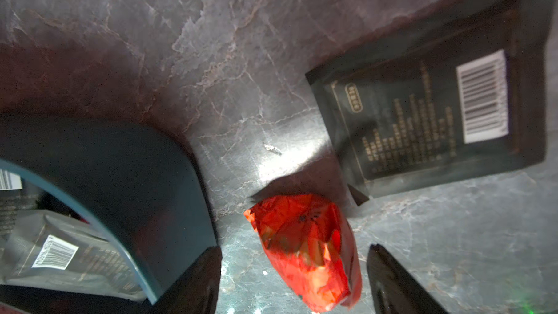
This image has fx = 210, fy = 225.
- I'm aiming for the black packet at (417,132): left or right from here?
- Pretty sure it's right.
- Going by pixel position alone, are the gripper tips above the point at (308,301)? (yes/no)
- Yes.
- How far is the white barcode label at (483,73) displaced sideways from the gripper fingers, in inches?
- From here, 3.1 in to the right.
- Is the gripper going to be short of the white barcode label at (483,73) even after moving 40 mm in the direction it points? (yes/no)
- no
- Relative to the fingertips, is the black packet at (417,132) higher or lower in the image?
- In the image, the black packet at (417,132) appears higher than the fingertips.
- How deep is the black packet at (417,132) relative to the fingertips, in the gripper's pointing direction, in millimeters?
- About 29 mm, forward only.
